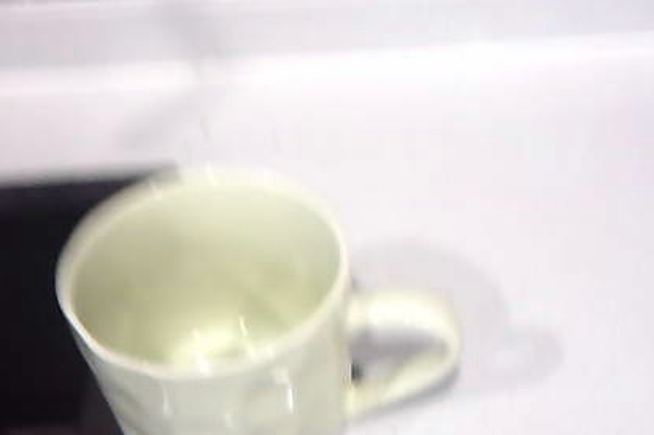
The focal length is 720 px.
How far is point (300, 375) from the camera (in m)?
0.22
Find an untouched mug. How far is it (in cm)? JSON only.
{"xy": [213, 311], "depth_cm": 29.8}
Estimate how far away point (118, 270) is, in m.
0.25
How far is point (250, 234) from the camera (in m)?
0.28
